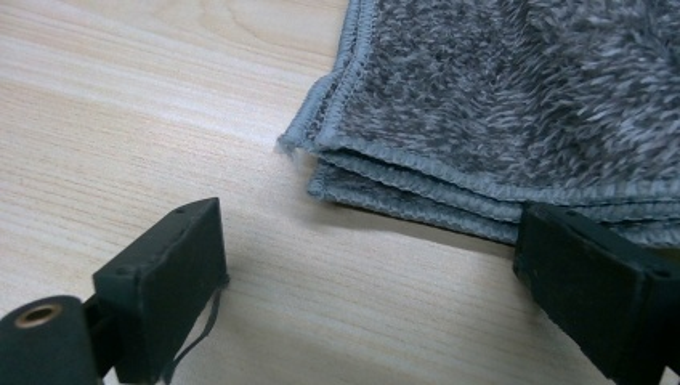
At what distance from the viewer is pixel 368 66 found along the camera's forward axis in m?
0.116

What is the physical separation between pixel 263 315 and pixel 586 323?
0.242 feet

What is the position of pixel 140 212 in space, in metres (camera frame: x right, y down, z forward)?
(-0.062, 0.006, 0.109)

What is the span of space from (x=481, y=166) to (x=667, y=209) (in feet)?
0.132

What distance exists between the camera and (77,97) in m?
0.132

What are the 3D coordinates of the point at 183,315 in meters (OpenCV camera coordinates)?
(-0.031, 0.025, 0.069)

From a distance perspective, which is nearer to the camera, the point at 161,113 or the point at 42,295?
the point at 42,295

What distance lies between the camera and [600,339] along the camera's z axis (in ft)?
0.207

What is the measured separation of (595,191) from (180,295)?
0.291 ft

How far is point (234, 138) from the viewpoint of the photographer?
0.122 m

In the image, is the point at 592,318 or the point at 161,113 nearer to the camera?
the point at 592,318

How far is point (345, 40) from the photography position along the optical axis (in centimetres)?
13.1

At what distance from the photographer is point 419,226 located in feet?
0.349

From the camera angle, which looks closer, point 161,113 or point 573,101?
point 573,101

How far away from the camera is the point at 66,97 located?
0.132 m

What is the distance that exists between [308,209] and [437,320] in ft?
0.160

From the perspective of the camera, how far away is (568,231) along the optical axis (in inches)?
2.70
